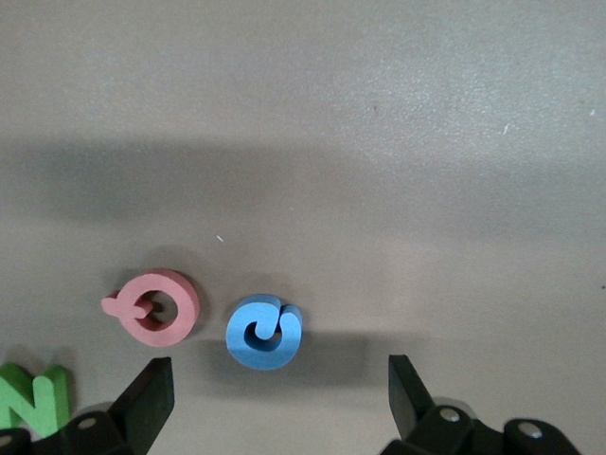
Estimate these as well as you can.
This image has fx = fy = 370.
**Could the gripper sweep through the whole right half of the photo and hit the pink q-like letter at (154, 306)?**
no

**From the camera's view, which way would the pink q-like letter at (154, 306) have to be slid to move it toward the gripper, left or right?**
right

